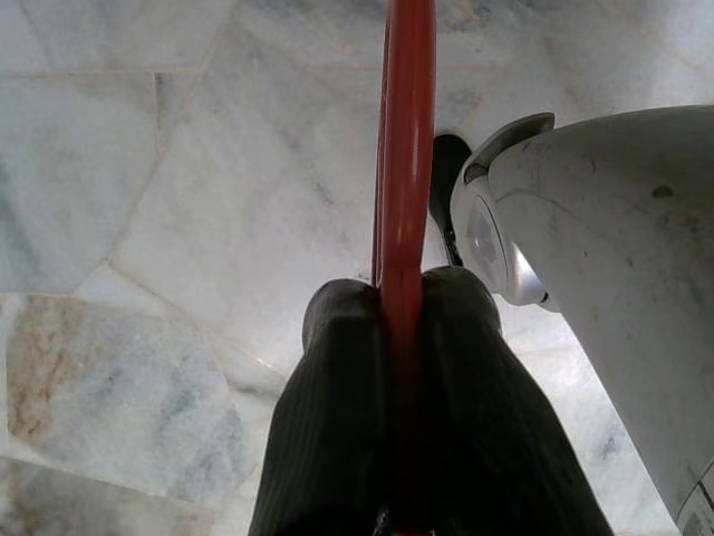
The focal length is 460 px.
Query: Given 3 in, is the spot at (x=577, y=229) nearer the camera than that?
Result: No.
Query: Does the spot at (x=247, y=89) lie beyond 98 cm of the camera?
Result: No.
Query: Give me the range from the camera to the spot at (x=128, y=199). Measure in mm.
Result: Estimated at 639 mm.
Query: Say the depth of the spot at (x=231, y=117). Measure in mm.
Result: 595 mm or so.
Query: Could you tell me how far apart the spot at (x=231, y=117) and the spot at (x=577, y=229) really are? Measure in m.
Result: I get 0.541 m.
